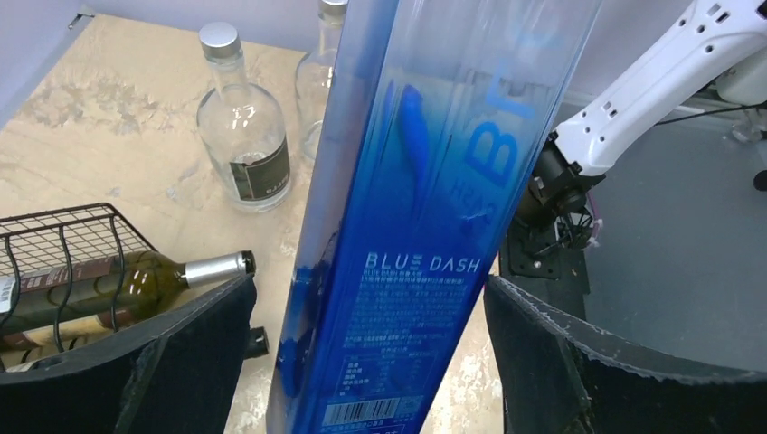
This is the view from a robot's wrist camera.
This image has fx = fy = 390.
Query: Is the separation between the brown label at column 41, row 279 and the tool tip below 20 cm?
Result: No.
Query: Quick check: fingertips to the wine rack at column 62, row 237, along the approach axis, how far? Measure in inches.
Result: 6 in.
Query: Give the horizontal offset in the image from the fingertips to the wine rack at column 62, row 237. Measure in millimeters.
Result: Left: 311 mm.
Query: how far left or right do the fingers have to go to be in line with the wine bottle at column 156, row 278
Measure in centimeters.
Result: Left: 23 cm.
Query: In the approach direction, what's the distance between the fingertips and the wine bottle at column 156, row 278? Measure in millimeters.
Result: 139 mm.
